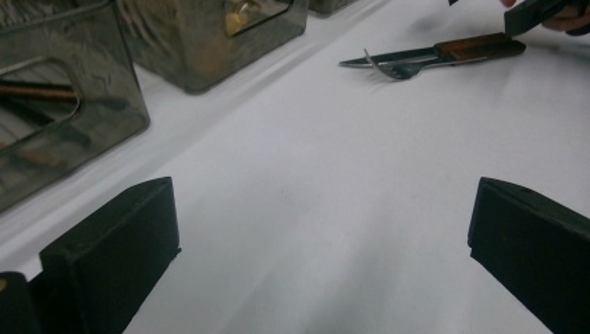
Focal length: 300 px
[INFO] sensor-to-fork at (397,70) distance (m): 0.266
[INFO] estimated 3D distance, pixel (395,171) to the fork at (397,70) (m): 0.120
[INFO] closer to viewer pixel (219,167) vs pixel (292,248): pixel (292,248)
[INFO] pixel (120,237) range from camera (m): 0.062
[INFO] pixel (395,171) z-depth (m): 0.190
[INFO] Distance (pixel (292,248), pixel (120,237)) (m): 0.098
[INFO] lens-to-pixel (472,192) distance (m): 0.184
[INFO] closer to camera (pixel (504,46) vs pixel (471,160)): pixel (471,160)
